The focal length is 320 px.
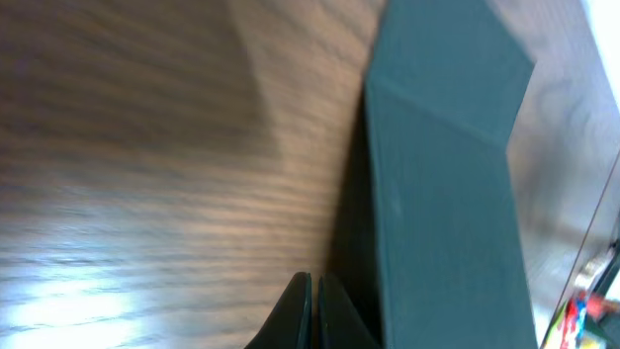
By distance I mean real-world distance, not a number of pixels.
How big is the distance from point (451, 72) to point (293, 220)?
134 mm

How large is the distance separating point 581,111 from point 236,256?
0.518 m

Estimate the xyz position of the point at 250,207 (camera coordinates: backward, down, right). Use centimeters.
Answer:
(-13.1, 1.3, -2.4)

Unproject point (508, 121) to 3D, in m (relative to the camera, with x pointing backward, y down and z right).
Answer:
(-0.270, -0.046, 0.170)

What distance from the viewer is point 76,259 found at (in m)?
0.096

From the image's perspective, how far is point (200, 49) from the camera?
0.334 feet

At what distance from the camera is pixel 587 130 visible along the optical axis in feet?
1.604

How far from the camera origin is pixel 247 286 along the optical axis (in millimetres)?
141

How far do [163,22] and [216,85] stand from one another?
24mm

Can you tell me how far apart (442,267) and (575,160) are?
48.4 cm

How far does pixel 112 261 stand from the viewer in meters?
0.103

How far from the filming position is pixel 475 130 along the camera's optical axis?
233 millimetres

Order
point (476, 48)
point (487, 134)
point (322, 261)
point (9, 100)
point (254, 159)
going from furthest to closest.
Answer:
point (487, 134), point (476, 48), point (322, 261), point (254, 159), point (9, 100)

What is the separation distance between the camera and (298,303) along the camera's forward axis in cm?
7.2

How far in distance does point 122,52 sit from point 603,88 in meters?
0.640

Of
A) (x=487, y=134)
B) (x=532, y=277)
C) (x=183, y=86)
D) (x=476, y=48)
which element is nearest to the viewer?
(x=183, y=86)

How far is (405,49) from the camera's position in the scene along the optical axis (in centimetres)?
16.3

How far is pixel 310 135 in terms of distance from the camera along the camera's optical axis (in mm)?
141

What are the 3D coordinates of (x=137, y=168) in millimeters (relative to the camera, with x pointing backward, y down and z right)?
(-100, -2, -54)

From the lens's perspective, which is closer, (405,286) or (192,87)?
(192,87)

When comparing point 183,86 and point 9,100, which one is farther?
point 183,86

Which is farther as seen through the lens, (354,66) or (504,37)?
(504,37)

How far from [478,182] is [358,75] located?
128 millimetres
